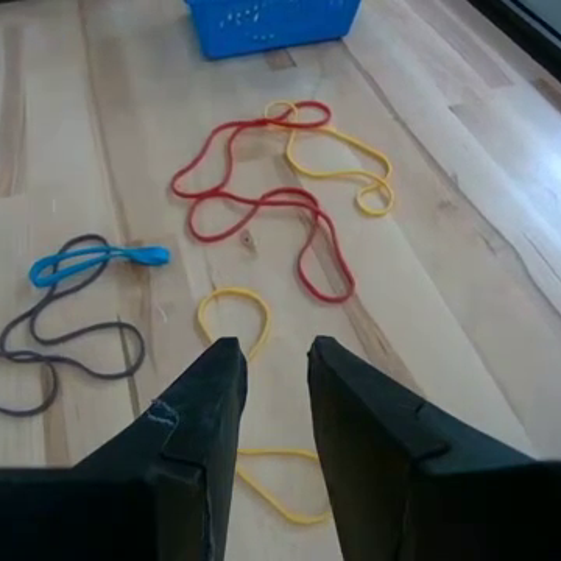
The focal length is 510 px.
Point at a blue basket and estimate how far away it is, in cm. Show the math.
Position in the image: (245, 25)
Edges: (197, 29), (348, 29)
Size in pixels = 348 − 197 = 151 px
True size ≈ 12.8 cm
Depth = focal length × true size ÷ size in pixels = 510 × 12.8 ÷ 151 = 43.2 cm
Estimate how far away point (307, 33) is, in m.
0.418
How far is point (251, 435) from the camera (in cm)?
23.9
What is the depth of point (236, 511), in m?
0.219
